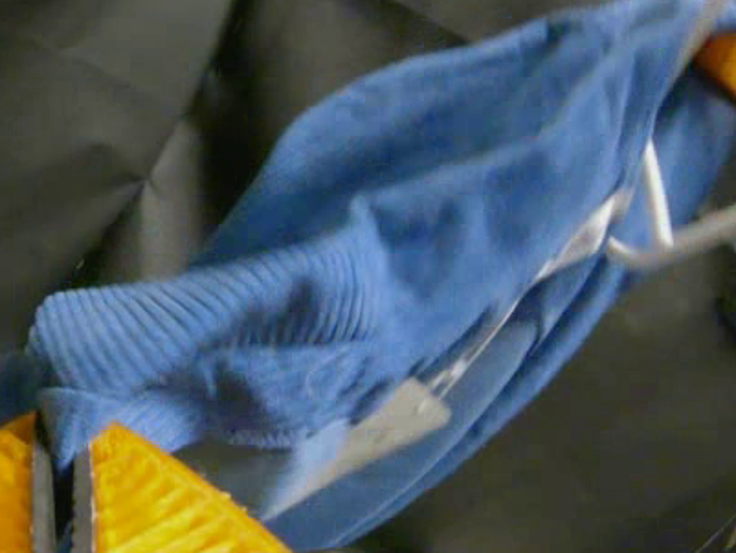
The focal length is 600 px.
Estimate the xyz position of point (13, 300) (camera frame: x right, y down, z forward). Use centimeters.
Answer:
(-59.7, 6.4, 87.8)

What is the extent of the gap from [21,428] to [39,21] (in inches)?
25.55

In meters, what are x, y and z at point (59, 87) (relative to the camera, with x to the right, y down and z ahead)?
(-0.396, -0.285, 0.655)

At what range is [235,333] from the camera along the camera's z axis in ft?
0.483

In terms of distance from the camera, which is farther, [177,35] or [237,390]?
[177,35]

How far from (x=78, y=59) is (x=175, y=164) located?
11.88 inches

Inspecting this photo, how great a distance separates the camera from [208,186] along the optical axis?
0.931 metres

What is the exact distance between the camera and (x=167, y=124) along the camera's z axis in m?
0.874

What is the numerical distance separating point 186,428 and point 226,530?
0.198 feet

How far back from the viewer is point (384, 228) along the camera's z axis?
0.564 ft

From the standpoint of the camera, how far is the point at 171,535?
0.302 ft

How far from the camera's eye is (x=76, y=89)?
68.2cm

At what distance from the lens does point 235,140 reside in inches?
35.57

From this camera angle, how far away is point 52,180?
2.558 ft

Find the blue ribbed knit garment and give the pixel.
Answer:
(404, 261)

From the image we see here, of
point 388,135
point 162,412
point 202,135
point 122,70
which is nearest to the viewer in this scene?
point 162,412

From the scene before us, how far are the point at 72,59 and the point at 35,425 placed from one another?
70.4 centimetres

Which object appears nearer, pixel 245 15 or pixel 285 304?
pixel 285 304
